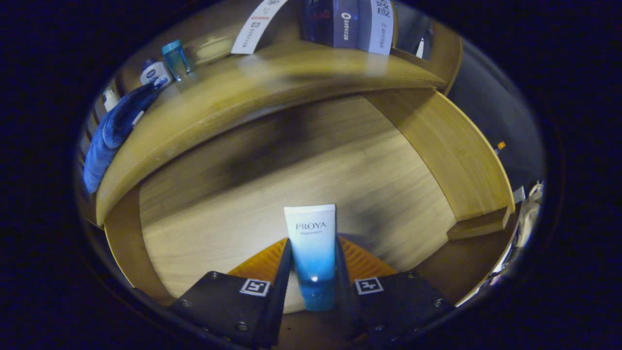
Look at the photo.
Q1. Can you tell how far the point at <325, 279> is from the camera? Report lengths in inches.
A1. Along the camera's viewing axis, the point at <325, 279> is 4.8 in out.

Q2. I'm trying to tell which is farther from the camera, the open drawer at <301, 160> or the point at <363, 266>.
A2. Between the open drawer at <301, 160> and the point at <363, 266>, the one lying at greater depth is the open drawer at <301, 160>.

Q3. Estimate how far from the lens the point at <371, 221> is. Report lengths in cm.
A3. Measured from the camera, the point at <371, 221> is 16.8 cm away.

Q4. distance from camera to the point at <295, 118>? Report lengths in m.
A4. The camera sees the point at <295, 118> at a depth of 0.224 m.

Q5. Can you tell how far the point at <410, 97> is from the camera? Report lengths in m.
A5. The camera is separated from the point at <410, 97> by 0.147 m.

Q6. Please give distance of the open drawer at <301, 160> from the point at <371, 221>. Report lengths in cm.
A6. The real-world distance between the open drawer at <301, 160> and the point at <371, 221> is approximately 11.9 cm.

